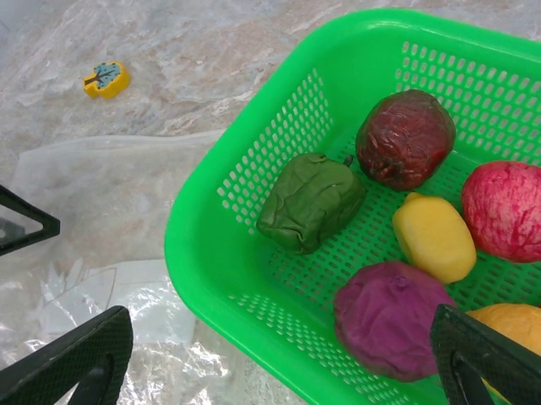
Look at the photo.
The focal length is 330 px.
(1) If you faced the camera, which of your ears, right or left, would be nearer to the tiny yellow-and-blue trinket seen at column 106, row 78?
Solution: right
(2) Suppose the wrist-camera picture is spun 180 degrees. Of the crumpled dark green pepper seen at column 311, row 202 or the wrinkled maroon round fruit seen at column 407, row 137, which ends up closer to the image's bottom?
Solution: the wrinkled maroon round fruit
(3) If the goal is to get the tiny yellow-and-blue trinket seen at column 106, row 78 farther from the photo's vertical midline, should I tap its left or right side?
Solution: right
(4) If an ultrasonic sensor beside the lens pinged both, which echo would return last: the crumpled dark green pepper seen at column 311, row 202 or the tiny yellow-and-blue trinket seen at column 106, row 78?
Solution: the tiny yellow-and-blue trinket
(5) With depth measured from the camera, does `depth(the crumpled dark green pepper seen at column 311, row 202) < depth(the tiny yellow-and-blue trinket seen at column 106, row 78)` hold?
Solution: yes
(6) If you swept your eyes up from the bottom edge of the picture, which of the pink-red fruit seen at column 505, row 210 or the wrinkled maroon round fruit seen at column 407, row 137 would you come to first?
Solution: the pink-red fruit
